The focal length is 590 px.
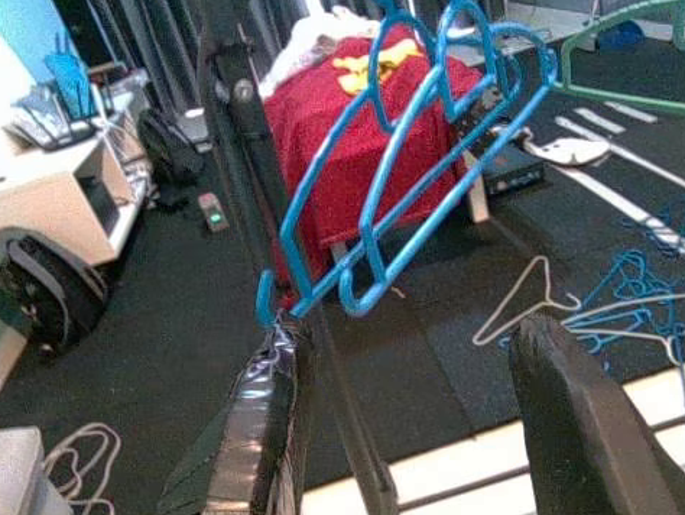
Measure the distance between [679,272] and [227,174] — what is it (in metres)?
1.322

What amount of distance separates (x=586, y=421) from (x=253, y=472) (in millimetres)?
42

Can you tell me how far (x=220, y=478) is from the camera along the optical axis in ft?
0.219

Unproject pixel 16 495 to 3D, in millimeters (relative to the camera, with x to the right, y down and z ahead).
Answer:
(-486, 355, 865)

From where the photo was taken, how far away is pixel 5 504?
83.4 centimetres

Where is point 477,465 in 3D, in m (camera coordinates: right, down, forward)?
(0.244, 0.375, 1.042)

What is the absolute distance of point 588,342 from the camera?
4.034 feet

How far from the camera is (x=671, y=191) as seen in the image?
5.426ft

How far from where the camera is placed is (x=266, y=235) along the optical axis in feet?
1.127

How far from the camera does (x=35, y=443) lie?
953 mm

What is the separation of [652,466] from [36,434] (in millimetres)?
1093

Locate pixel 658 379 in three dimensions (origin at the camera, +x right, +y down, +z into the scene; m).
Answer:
(0.602, 0.233, 1.101)

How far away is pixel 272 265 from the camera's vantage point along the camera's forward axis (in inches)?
13.91

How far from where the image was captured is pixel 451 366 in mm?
1271

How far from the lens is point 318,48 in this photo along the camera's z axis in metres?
1.865
